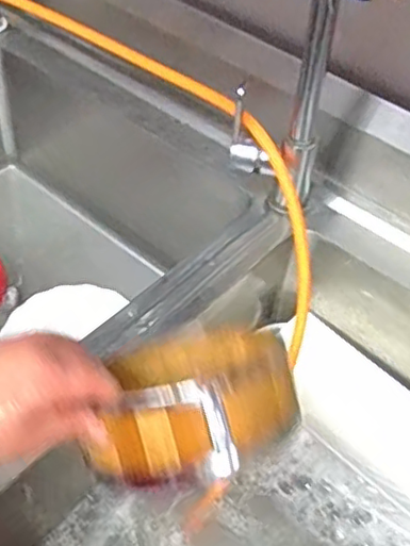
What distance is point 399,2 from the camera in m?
0.711

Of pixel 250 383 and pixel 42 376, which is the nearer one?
pixel 42 376

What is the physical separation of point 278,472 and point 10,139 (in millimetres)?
704

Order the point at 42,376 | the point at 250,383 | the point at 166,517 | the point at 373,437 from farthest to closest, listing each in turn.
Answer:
the point at 373,437 > the point at 166,517 > the point at 250,383 > the point at 42,376

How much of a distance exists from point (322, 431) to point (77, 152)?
2.263ft

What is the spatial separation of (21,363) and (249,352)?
16.2 centimetres

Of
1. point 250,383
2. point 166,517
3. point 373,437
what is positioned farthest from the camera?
point 373,437

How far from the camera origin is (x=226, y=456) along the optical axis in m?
0.424

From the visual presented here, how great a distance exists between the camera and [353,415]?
0.812m

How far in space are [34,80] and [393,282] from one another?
64.3 cm

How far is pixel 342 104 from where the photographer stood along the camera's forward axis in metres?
0.775

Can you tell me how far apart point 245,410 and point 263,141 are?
0.398m

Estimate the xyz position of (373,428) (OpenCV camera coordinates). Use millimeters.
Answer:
(199, 184, 804)

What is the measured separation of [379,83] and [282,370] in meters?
0.454

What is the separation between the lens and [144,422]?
419mm

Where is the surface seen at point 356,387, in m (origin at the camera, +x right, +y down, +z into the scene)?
(0.184, 0.140, 0.828)

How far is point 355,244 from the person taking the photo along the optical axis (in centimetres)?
78.4

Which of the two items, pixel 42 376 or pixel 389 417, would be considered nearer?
pixel 42 376

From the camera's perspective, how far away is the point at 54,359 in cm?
41.0

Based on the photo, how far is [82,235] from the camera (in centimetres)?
102.8

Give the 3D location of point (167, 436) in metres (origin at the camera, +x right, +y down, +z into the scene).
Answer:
(-0.023, 0.102, 0.420)

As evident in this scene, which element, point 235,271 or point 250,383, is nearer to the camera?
point 250,383

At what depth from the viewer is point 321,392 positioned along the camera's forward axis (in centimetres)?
82.7
